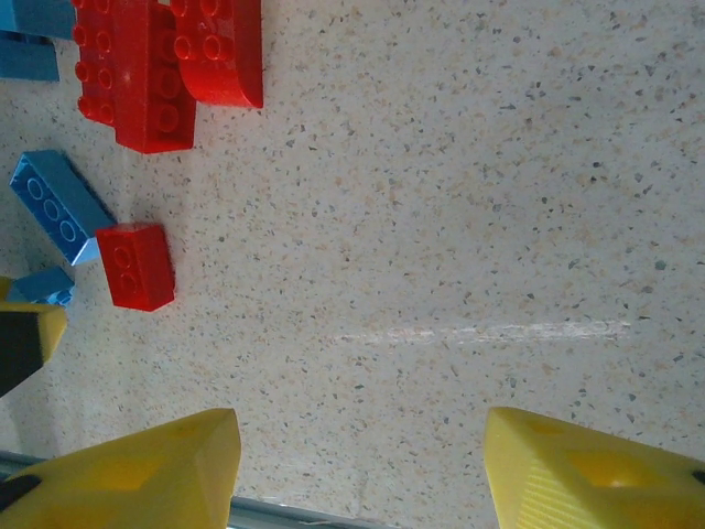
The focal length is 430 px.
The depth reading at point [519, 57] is 6 inches.
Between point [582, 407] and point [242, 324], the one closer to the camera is point [582, 407].
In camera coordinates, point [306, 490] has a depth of 11 inches.
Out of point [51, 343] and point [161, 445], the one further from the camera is point [51, 343].
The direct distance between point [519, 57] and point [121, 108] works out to 7 inches.
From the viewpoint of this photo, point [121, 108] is 8 inches away.
